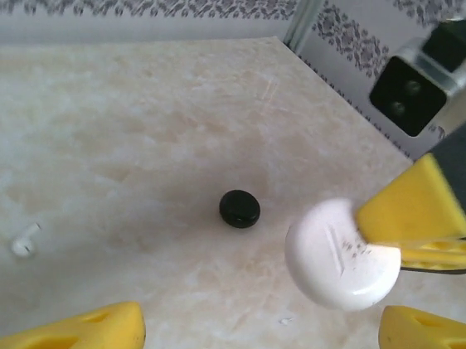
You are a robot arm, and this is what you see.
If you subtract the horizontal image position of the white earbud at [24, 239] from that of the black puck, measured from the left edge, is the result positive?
yes
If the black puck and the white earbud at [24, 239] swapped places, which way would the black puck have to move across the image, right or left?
left
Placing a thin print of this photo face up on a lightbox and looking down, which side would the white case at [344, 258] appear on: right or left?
right
